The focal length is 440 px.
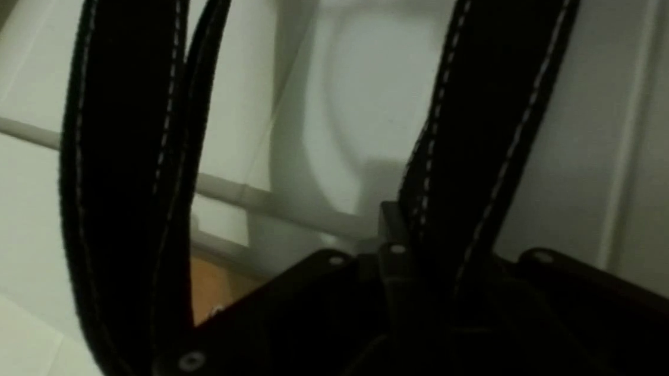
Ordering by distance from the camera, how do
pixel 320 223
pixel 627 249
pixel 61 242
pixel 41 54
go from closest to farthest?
pixel 627 249, pixel 320 223, pixel 61 242, pixel 41 54

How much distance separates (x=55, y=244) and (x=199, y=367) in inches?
8.38

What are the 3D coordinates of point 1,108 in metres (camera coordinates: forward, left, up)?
(0.326, 0.253, 0.060)

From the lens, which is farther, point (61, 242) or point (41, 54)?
point (41, 54)

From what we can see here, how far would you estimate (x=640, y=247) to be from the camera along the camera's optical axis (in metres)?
0.174

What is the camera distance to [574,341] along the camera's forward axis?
0.084m

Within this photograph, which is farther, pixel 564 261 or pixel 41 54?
pixel 41 54

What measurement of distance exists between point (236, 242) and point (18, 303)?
139 millimetres

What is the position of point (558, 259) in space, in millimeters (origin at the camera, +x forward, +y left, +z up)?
(122, -61, -20)

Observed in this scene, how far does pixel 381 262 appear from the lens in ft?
0.398

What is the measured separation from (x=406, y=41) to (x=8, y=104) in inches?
11.79

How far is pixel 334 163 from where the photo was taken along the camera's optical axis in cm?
22.5

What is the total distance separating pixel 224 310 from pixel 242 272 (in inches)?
4.56

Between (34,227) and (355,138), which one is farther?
(34,227)

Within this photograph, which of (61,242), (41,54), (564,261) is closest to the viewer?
(564,261)

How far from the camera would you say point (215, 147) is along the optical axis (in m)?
0.254

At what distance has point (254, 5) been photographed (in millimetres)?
267

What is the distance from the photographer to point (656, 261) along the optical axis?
17.1cm

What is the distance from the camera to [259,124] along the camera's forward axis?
24.6cm

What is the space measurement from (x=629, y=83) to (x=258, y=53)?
18.9 cm

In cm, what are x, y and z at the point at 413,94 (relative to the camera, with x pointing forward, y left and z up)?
(22.0, -3.9, 4.7)

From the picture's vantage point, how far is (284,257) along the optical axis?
0.676 feet

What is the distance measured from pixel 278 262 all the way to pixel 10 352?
19.2 centimetres
